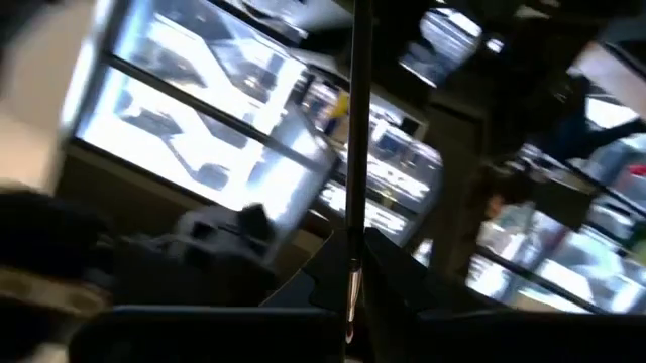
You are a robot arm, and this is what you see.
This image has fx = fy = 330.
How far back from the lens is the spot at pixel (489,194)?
12.1 in.
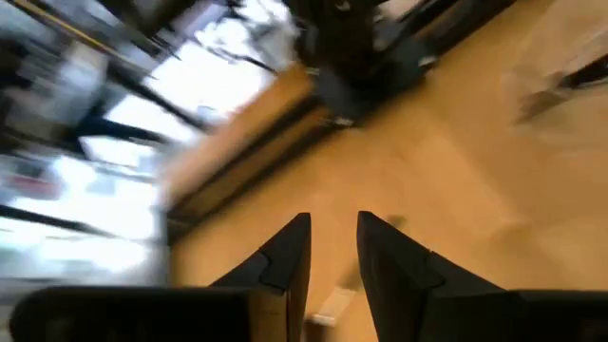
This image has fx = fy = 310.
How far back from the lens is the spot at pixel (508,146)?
10.6 in.
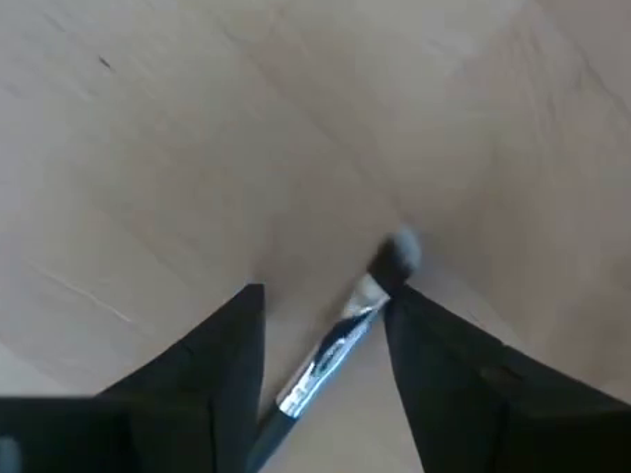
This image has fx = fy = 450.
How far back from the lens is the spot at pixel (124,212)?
3.9 in.
